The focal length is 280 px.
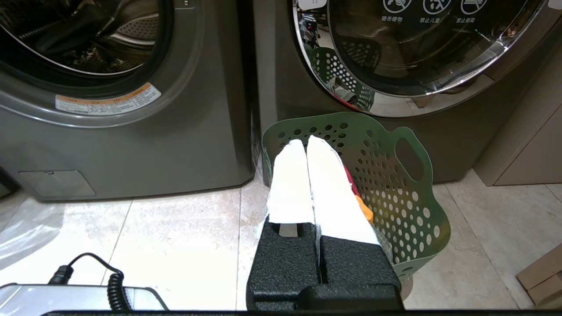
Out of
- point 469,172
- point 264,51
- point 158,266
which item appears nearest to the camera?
point 264,51

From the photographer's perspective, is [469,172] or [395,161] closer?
[395,161]

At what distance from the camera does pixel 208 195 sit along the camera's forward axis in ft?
2.827

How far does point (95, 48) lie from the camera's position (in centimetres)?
95.9

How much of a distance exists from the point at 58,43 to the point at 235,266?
79.3 cm

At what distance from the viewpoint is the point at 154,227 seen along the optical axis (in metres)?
0.781

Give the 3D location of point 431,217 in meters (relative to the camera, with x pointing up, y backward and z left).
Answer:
(-0.112, -0.517, -0.278)

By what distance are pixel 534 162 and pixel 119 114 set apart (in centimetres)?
113.9

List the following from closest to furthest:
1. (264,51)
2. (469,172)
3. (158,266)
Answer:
1. (264,51)
2. (158,266)
3. (469,172)

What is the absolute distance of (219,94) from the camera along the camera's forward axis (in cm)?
64.3

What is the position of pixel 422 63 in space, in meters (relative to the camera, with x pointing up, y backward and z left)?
(0.197, -0.593, -0.299)

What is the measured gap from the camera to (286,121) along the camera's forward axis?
643 millimetres

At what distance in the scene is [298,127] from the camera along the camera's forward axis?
2.179ft

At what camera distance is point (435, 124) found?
70.5 cm

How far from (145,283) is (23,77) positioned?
1.718 ft

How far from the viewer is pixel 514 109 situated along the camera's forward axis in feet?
2.469

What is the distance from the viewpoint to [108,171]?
74.8 cm

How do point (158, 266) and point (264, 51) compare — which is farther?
point (158, 266)

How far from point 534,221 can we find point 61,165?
4.300 ft

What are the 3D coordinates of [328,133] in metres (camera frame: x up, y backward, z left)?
(0.056, -0.691, -0.117)

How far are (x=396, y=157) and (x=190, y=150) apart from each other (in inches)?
19.65

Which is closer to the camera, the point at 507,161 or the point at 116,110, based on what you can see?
the point at 116,110

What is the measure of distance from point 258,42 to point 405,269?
0.492m
